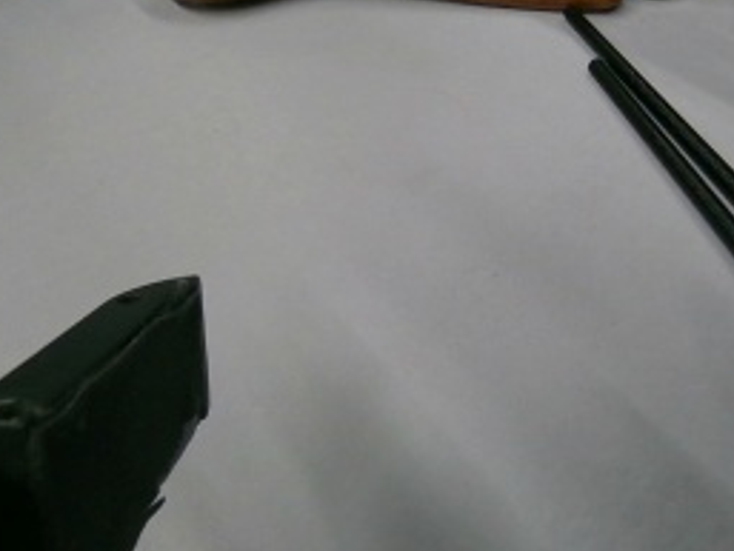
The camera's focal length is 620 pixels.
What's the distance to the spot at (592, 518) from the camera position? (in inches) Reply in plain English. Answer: The spot at (592, 518) has a depth from the camera of 4.3 inches.
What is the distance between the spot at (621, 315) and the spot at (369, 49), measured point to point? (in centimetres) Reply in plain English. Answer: Going straight from the spot at (621, 315) to the spot at (369, 49) covers 12.4 centimetres.
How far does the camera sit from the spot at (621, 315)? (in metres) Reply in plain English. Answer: From the viewpoint of this photo, the spot at (621, 315) is 0.130 metres away.
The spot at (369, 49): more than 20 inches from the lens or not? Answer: no
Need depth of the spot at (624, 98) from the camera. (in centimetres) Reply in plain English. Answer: The camera is separated from the spot at (624, 98) by 16.4 centimetres.
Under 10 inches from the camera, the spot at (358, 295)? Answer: yes
